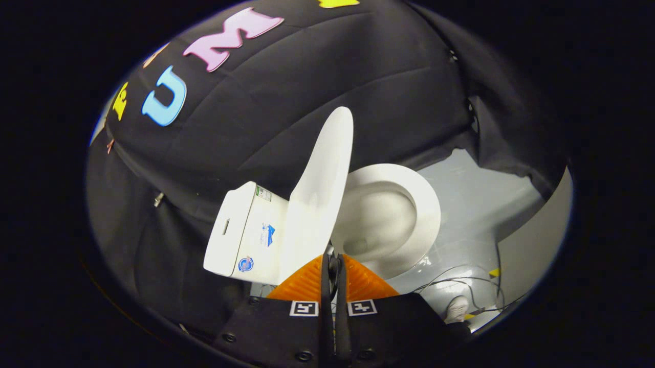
Query: distance from camera to the point at (279, 296)?
Result: 79 mm
Query: Identify the one closer to the camera: the point at (235, 80) or the point at (246, 126).
Result: The point at (235, 80)
Query: distance camera the point at (412, 244)
Result: 307 mm
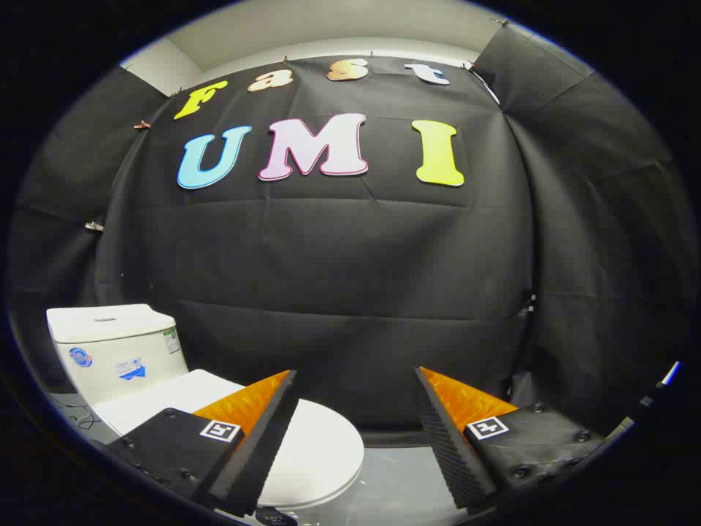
Query: distance from camera to the point at (427, 330)?
Result: 639 mm
Query: Identify the one closer to the camera: the point at (181, 355) or the point at (443, 104).
Result: The point at (181, 355)
Query: distance camera the point at (197, 188)
Result: 708 mm
